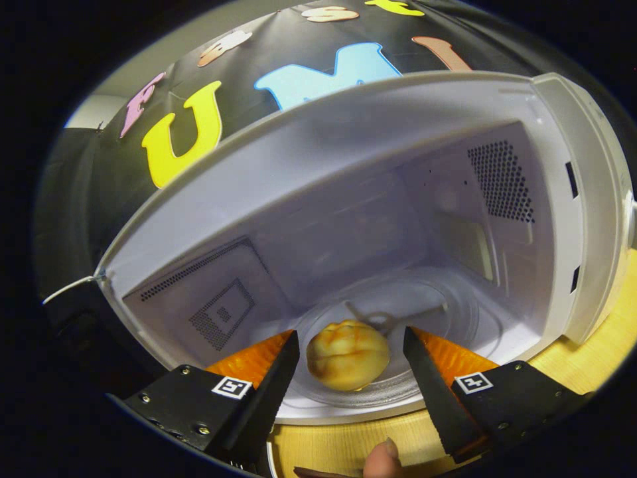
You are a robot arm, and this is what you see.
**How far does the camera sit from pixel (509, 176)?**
It's roughly 8.7 centimetres from the lens.

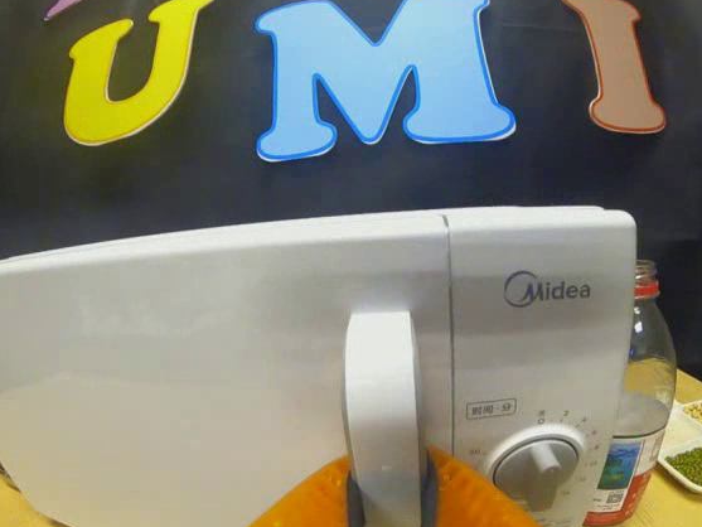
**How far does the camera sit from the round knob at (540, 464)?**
It's roughly 12.3 centimetres from the lens.

